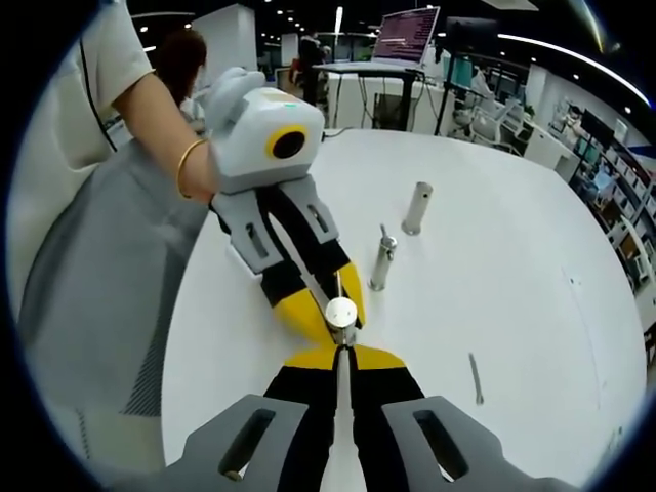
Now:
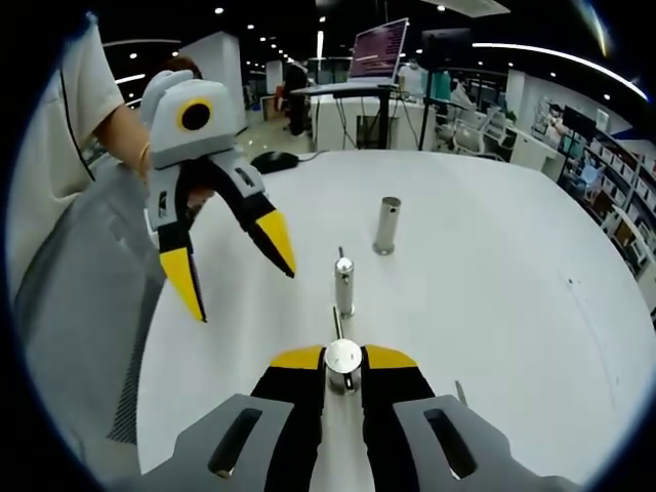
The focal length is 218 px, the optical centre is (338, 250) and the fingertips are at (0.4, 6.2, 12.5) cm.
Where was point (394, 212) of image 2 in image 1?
[426, 197]
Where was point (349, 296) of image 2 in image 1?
[385, 270]
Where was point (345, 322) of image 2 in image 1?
[375, 294]
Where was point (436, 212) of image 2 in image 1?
[459, 200]
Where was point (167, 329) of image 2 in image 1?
[192, 306]
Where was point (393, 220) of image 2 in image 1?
[424, 205]
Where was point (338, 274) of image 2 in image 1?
[383, 249]
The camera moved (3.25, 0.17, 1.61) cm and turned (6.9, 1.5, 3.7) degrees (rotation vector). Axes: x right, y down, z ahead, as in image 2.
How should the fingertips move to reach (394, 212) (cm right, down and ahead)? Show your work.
In image 1: (426, 197)
Lens distortion: too large to triangulate
Depth: about 20.8 cm
Right of the camera: about 5.6 cm
Down from the camera: about -3.8 cm
Offset = (right, down, depth) - fingertips = (5.6, -3.8, 20.8) - (0.4, 6.2, 12.5) = (5.2, -10.0, 8.3) cm
Between the fingers? no
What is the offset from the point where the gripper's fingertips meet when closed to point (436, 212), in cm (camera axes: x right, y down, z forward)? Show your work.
In image 1: (459, 200)
Lens distortion: too large to triangulate
Depth: about 31.0 cm
Right of the camera: about 15.2 cm
Down from the camera: about -5.9 cm
Offset = (right, down, depth) - fingertips = (15.2, -5.9, 31.0) - (0.4, 6.2, 12.5) = (14.8, -12.1, 18.5) cm
Between the fingers? no
